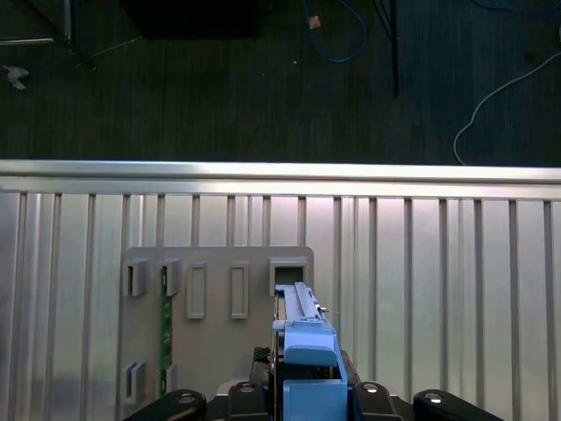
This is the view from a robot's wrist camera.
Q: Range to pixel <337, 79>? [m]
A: Its depth is about 1.24m.
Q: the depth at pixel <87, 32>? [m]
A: Around 1.25m.
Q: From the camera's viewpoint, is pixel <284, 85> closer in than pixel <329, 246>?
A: No.
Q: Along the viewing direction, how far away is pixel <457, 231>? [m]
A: It's about 0.39m away.
